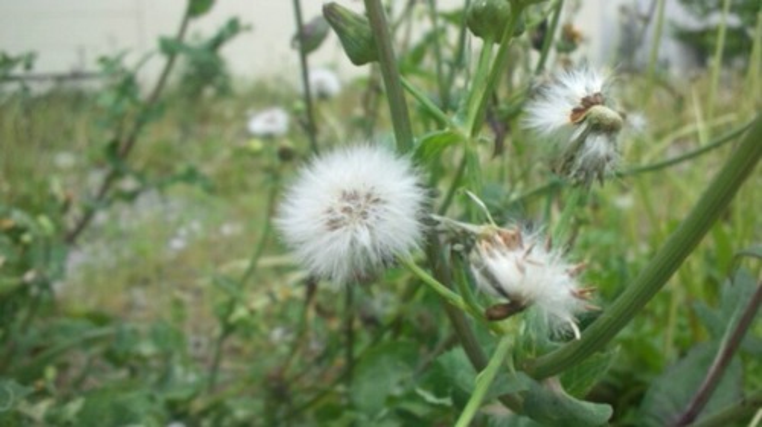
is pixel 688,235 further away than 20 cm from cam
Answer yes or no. yes
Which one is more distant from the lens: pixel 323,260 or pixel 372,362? pixel 372,362
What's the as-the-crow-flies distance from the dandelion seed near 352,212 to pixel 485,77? about 4 cm
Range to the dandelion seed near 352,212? about 35 cm
